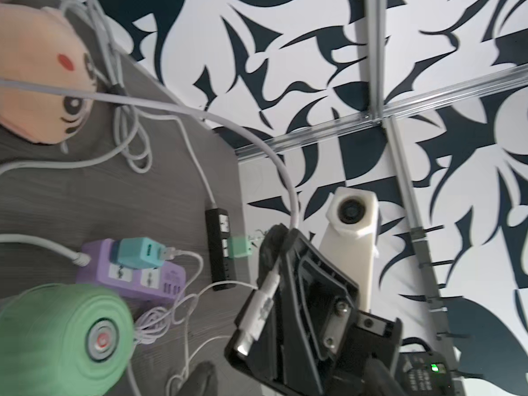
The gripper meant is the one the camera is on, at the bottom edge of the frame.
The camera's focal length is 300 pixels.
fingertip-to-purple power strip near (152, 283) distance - 360 millimeters
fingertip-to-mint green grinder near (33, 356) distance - 191 millimeters
